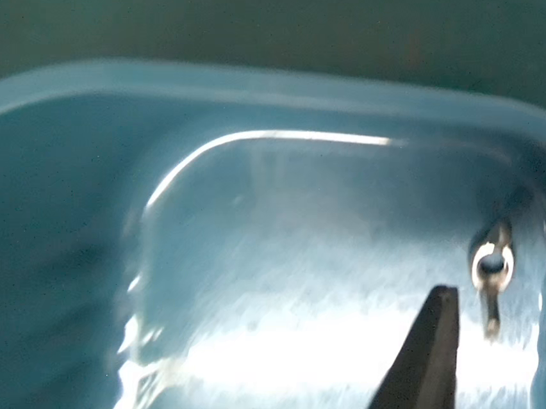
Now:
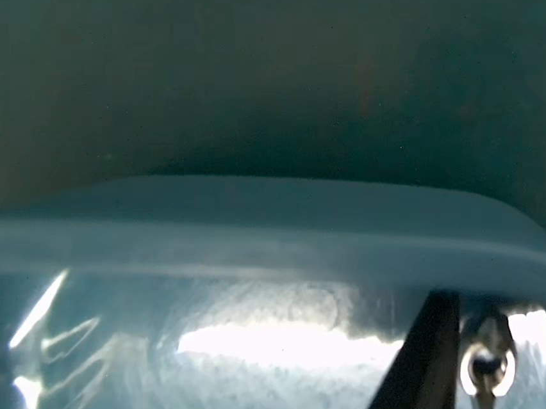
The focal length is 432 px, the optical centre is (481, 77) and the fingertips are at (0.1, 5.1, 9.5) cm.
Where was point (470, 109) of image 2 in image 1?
[492, 69]
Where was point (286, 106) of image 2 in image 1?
[352, 62]
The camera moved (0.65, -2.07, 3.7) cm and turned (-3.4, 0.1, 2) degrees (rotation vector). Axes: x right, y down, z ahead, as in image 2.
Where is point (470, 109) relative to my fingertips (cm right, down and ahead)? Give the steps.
Match in image 1: (492, 69)
Lens distortion: small
Without the rotation = (492, 69) rotated by (3.4, -0.1, -2) degrees = (491, 43)
Disparity in y = 43 - 109 = -66 px
Pixels from centre = 43 - 77 = -34 px
Depth = (focal length · move down - pixels from centre · move ahead) / disparity = (432 · (-2.07) - (-34) · 3.7) / (-66) = (-894.24 - (-125.8)) / (-66) = -768.44 / (-66) = 11.6 cm
Right of the camera = (x - centre x) · depth / focal length = (470 - 481) · 11.6 / 432 = -0.3 cm
Down from the camera = (y - centre y) · depth / focal length = (109 - 77) · 11.6 / 432 = 0.9 cm
From the fingertips = (right, down, depth) - fingertips = (-0.3, 0.9, 11.6) - (0.1, 5.1, 9.5) = (-0.4, -4.2, 2.1) cm
If I closed now, would that point be between the fingertips? no
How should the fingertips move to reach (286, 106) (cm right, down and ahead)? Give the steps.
Match in image 1: (352, 62)
Lens distortion: small
Without the rotation = (352, 62) rotated by (3.4, -0.1, -2) degrees = (350, 41)
Disparity in y = 41 - 106 = -65 px
Pixels from centre = 41 - 77 = -36 px
Depth = (focal length · move down - pixels from centre · move ahead) / disparity = (432 · (-2.07) - (-36) · 3.7) / (-65) = (-894.24 - (-133.2)) / (-65) = -761.04 / (-65) = 11.7 cm
Right of the camera = (x - centre x) · depth / focal length = (286 - 481) · 11.7 / 432 = -5.3 cm
Down from the camera = (y - centre y) · depth / focal length = (106 - 77) · 11.7 / 432 = 0.8 cm
From the fingertips = (right, down, depth) - fingertips = (-5.3, 0.8, 11.7) - (0.1, 5.1, 9.5) = (-5.4, -4.3, 2.2) cm
If I closed now, would that point be between the fingertips? no
